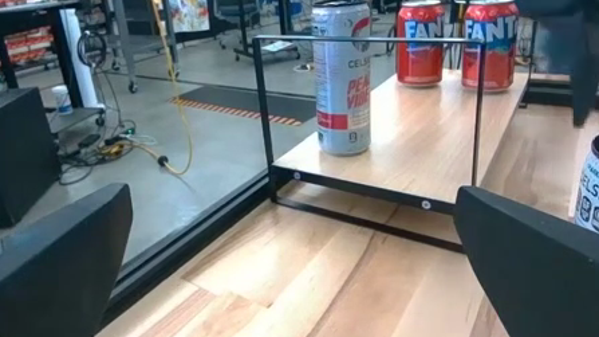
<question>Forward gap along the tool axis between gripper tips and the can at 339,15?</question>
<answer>That'd be 32.7 cm.</answer>
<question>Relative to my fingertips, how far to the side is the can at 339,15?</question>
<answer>Maybe 6.8 cm right.</answer>
